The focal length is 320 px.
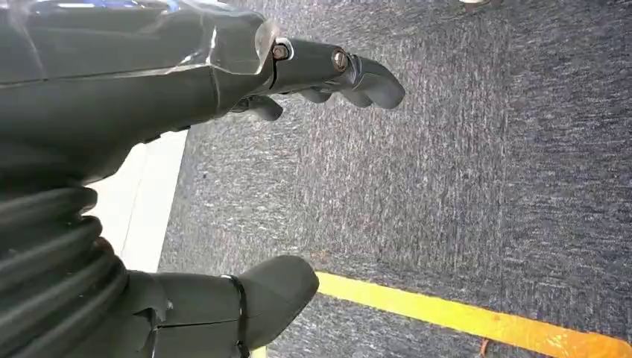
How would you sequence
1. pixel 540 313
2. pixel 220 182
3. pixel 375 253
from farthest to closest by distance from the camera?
pixel 220 182 → pixel 375 253 → pixel 540 313

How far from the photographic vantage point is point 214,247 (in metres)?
0.96

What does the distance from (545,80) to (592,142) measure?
12.6 centimetres

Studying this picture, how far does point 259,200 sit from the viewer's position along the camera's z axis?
883mm

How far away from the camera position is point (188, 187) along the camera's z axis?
1105 mm

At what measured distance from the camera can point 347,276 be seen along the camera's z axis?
676mm

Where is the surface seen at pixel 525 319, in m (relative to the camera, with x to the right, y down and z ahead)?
(0.308, 0.210, 0.478)

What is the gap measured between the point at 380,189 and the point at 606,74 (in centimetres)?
40.6

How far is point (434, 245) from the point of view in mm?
583

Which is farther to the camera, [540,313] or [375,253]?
[375,253]

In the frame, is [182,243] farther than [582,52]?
Yes

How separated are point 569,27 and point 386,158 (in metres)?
0.38

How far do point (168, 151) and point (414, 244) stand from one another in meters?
0.94

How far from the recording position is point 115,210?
105.3 cm

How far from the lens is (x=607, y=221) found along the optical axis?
44.4 centimetres

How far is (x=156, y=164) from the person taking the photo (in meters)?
1.12

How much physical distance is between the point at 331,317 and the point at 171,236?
708mm

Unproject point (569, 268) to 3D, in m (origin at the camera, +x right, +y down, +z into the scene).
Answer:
(0.360, 0.127, 0.458)

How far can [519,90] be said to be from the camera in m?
0.55

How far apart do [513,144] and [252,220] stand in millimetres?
645

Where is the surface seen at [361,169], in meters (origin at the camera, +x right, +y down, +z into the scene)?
(0.087, -0.024, 0.710)

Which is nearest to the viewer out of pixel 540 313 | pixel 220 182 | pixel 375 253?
pixel 540 313

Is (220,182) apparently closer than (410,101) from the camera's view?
No
